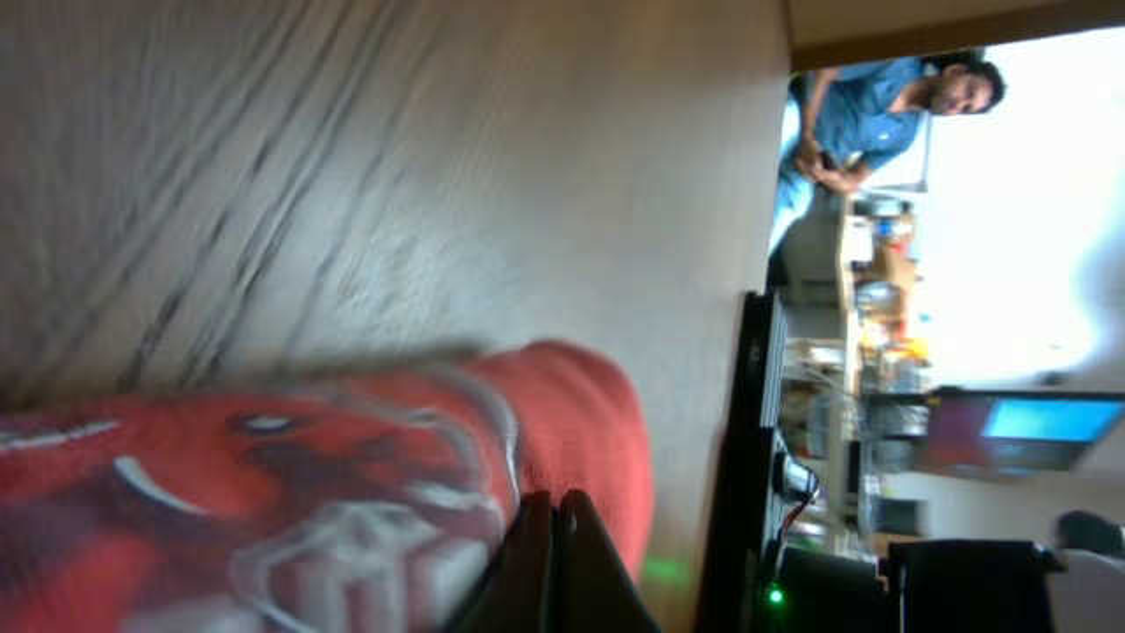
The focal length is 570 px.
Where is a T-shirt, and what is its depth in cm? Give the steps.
Position in the image: (856, 129)
Edge pixels: (822, 110), (922, 114)
Apparent span = √((922 − 822)² + (114 − 110)²) = 100 px
Actual span ≈ 33.9 cm
Depth = focal length × actual span / apparent span = 570 × 33.9 / 100 = 193.2 cm
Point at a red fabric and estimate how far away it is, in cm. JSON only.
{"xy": [208, 509], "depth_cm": 5.9}
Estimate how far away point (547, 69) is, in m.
0.16
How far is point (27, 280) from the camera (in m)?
0.07
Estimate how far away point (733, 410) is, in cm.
37.3
